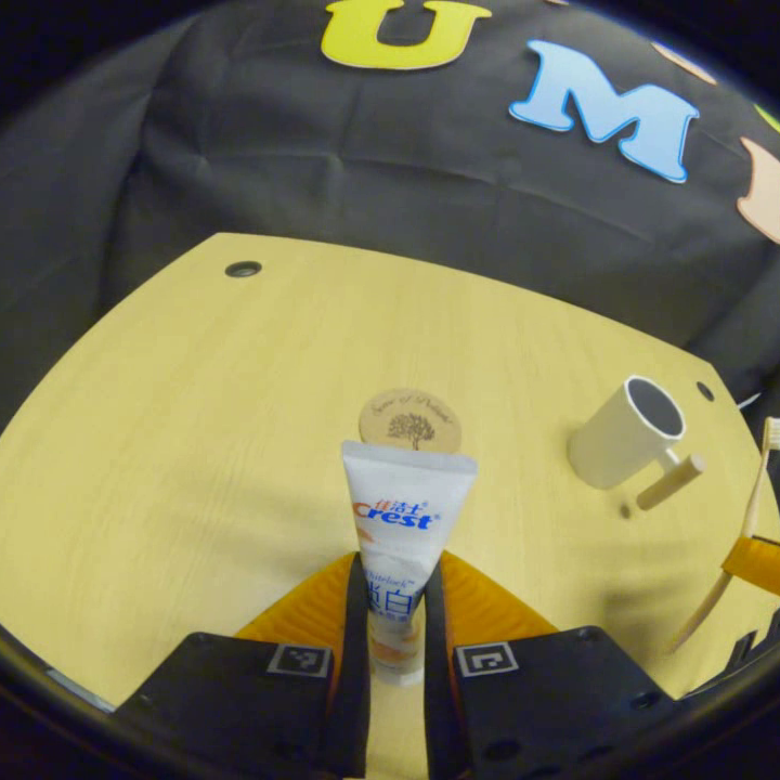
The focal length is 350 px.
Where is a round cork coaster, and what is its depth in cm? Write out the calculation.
Location: (407, 420)
Edge pixels: (362, 412), (459, 426)
Apparent size = sqrt((459 - 362)^2 + (426 - 412)^2) = 98 px
True size ≈ 10.5 cm
Depth = focal length * true size / apparent size = 350 * 10.5 / 98 = 37.5 cm
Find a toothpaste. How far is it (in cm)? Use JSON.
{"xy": [407, 485], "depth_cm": 9.5}
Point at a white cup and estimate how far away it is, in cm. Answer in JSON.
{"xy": [628, 437], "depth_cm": 27.9}
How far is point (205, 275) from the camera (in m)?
0.497
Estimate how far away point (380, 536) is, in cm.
10.1
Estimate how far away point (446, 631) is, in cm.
8.2
